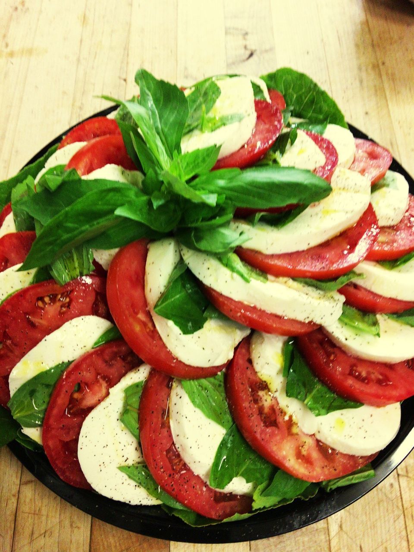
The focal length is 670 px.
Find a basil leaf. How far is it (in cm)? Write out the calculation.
Pixel: (305, 96)
Edge pixels: (268, 73), (346, 126)
Size in pixels = sqrt((346 - 268)^2 + (126 - 73)^2) = 94 px
Physical size: about 5.6 cm
Distance = focal length * physical size / size in pixels = 670 * 5.6 / 94 = 39.9 cm
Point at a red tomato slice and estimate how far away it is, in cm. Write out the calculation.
Pixel: (280, 427)
Edge pixels: (227, 375), (331, 478)
Size in pixels = sqrt((331 - 227)^2 + (478 - 375)^2) = 146 px
Physical size: about 6.9 cm
Distance = focal length * physical size / size in pixels = 670 * 6.9 / 146 = 31.7 cm
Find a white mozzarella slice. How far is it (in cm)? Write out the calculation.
Pixel: (266, 291)
Edge pixels: (185, 262), (340, 315)
Size in pixels = sqrt((340 - 185)^2 + (315 - 262)^2) = 164 px
Physical size: about 7.1 cm
Distance = focal length * physical size / size in pixels = 670 * 7.1 / 164 = 29.0 cm
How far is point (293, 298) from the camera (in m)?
0.292
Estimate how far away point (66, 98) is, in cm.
48.7
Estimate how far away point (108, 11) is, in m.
0.527
